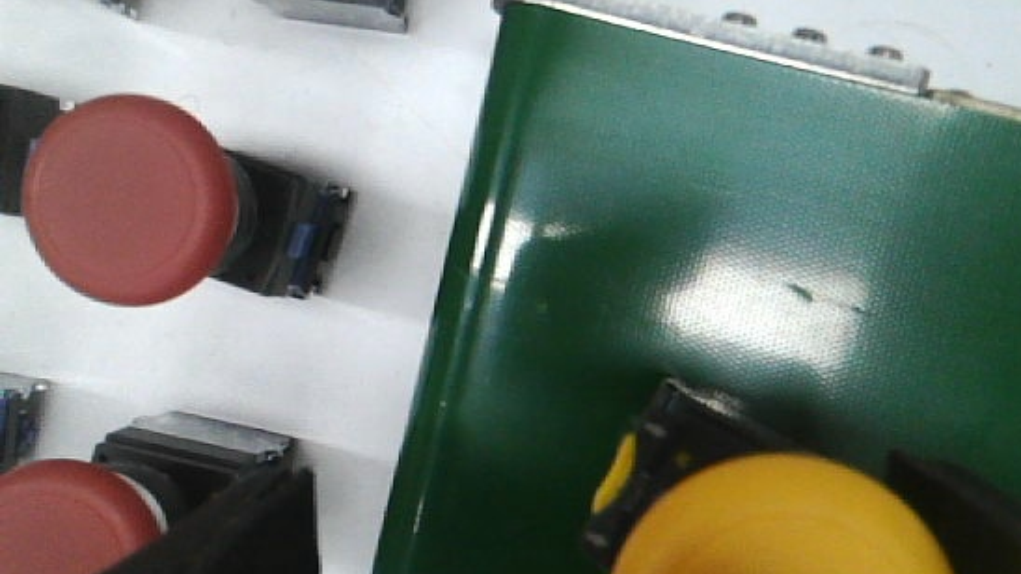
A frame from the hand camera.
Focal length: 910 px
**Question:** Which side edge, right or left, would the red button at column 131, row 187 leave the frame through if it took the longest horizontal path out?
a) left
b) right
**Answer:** b)

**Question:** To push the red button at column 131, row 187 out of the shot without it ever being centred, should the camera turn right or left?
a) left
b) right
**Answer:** b)

